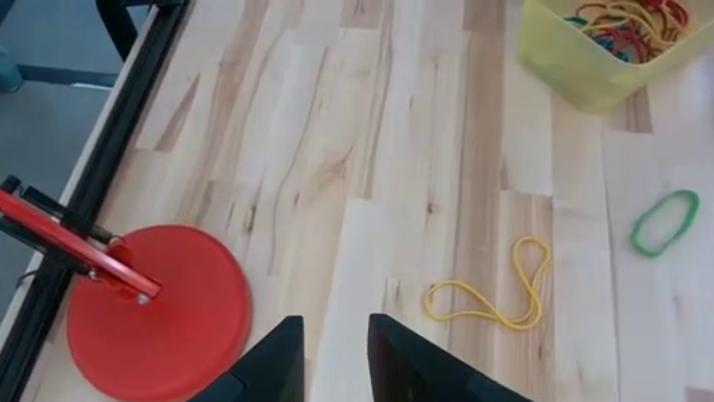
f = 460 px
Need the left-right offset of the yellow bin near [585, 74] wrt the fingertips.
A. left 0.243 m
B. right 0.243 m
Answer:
B
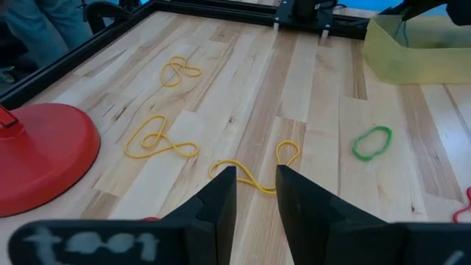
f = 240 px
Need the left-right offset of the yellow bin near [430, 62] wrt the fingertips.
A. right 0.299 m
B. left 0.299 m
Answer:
A
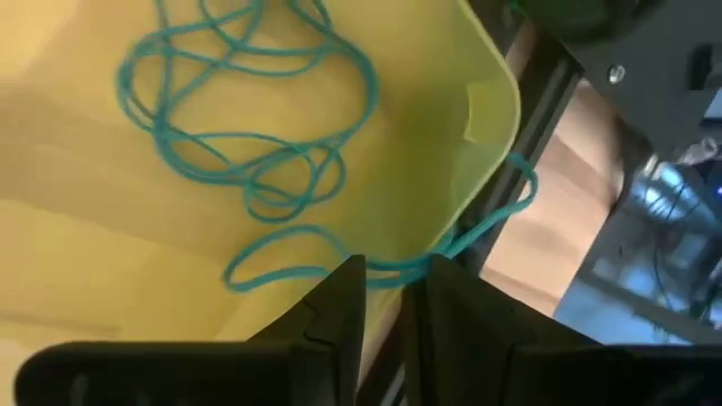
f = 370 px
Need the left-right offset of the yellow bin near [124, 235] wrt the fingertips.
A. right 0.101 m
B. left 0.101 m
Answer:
B
